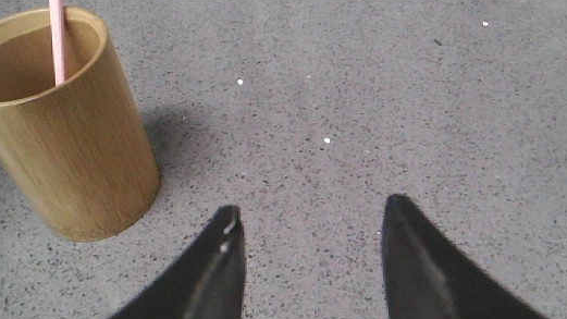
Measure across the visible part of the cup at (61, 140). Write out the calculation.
Actual size ≈ 14.6 cm
Edge pixels: (16, 14), (97, 239)
Size in the image = √((97 − 16)² + (239 − 14)²) = 239 px
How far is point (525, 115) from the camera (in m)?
0.416
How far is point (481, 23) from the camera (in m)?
0.501
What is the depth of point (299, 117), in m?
0.422
